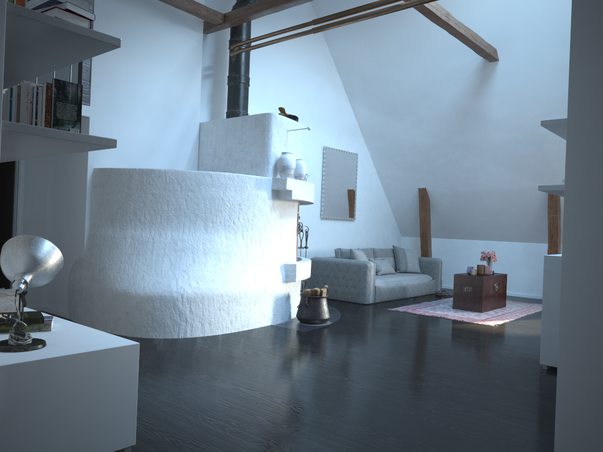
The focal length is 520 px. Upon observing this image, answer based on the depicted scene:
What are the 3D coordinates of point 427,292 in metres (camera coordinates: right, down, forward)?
(2.12, 1.13, 8.80)

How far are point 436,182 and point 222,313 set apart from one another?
5505 millimetres

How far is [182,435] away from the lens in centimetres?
263

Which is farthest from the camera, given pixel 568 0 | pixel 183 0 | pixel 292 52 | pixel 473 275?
pixel 292 52

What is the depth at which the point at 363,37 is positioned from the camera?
8.17 metres

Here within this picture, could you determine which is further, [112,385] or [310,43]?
[310,43]

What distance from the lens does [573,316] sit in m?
2.22

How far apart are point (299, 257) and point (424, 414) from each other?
4107mm

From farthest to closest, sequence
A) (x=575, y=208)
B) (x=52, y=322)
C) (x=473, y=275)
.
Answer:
1. (x=473, y=275)
2. (x=52, y=322)
3. (x=575, y=208)

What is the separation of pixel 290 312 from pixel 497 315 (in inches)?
112

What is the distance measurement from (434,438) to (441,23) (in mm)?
4892

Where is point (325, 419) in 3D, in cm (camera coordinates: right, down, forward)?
(14, 108, 292)

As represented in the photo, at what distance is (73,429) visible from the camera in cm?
218

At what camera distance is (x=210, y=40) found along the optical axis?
6.76 meters

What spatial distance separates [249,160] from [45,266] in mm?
3728

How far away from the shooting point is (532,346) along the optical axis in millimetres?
5045

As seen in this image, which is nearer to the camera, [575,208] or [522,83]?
[575,208]

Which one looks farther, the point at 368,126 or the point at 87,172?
the point at 368,126

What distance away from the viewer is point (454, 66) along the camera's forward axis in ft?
25.2

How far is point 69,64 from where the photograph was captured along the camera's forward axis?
2.58 metres

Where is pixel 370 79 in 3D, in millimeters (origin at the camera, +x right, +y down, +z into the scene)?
(1139, -2418, 8594)

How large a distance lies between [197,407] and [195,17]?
16.2 feet

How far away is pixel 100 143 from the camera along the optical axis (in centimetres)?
223
